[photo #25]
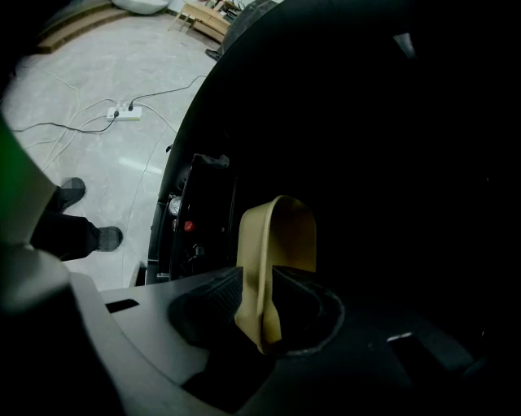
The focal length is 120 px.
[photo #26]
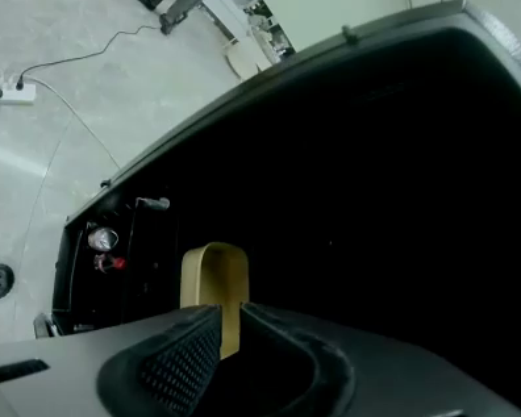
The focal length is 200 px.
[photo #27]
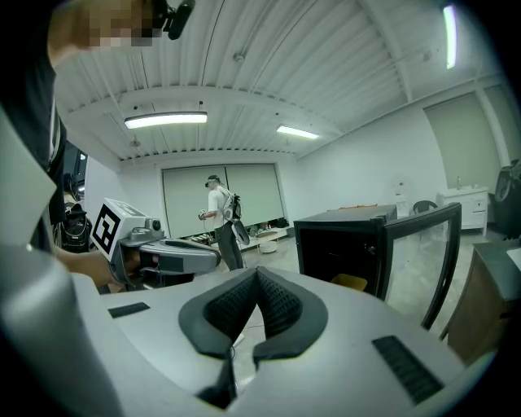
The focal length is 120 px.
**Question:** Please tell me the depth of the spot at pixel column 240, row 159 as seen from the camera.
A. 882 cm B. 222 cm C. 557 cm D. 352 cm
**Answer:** D.

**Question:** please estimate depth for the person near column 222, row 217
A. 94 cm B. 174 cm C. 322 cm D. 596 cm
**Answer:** B.

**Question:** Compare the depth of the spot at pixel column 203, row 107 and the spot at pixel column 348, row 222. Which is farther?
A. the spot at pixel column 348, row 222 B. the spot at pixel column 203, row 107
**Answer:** B.

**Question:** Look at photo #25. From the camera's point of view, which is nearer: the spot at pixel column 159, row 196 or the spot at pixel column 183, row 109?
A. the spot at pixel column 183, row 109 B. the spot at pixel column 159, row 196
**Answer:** B.

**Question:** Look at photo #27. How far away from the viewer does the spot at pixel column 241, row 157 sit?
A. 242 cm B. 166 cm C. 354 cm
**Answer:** C.

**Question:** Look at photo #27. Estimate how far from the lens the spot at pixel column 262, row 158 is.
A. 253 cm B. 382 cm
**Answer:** B.

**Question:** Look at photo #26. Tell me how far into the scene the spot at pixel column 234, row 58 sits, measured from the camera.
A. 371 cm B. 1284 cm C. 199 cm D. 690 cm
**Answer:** C.

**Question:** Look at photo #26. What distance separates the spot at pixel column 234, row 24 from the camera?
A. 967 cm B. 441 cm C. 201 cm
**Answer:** C.

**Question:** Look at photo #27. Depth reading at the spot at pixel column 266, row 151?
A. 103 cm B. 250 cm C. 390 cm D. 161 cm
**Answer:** C.

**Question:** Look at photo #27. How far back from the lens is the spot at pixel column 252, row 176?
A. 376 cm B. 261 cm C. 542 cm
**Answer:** A.

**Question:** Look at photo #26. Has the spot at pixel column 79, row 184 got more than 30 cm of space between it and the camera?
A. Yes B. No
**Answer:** A.

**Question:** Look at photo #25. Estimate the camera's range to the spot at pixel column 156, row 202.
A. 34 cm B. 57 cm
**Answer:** B.

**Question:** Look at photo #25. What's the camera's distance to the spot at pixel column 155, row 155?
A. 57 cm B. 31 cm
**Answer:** A.

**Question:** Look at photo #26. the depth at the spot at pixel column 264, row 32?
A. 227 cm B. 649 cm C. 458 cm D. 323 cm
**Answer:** A.

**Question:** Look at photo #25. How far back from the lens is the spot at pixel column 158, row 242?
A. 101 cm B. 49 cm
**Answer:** B.

